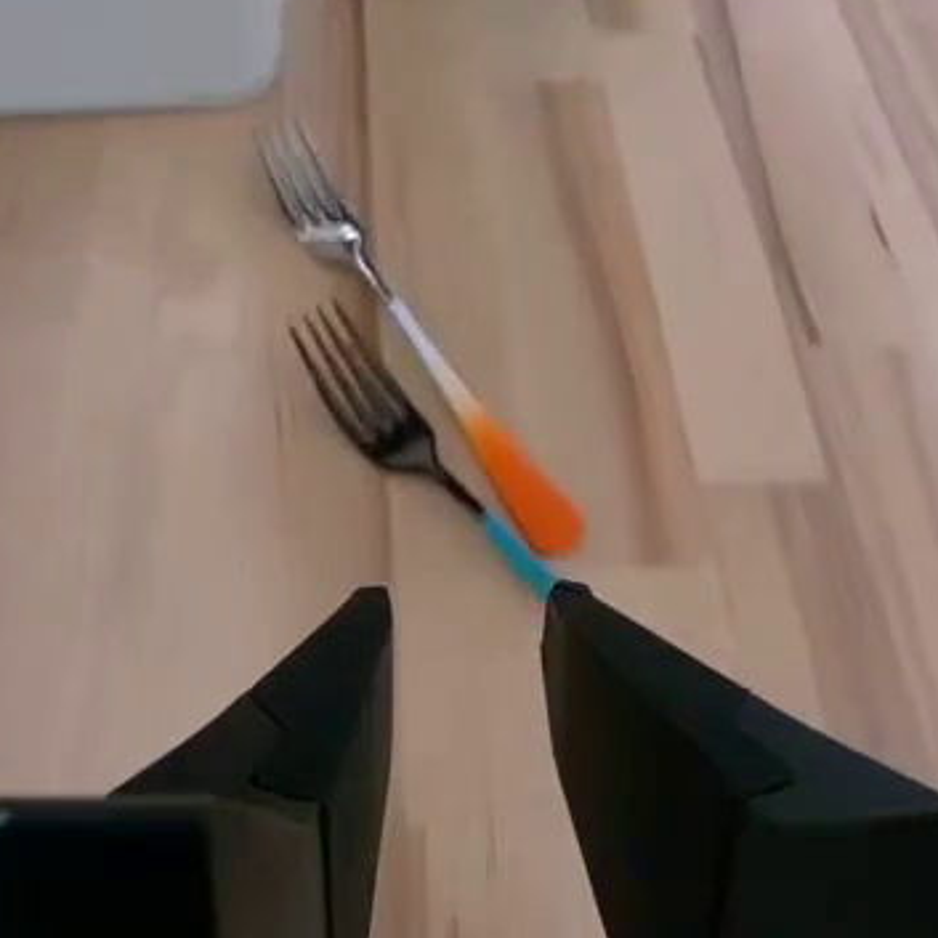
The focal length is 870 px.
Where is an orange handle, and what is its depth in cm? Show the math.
Pixel: (540, 506)
Opposite edges: (478, 412), (570, 552)
Size in pixels = √((570 - 478)² + (552 - 412)²) = 168 px
Real size ≈ 5.1 cm
Depth = focal length × real size / size in pixels = 870 × 5.1 / 168 = 26.4 cm
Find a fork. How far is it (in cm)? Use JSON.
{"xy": [322, 216], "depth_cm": 29.4}
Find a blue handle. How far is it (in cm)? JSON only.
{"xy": [527, 567], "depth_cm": 24.0}
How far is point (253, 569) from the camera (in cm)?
23.6
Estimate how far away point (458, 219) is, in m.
0.300
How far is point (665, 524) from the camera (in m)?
0.251
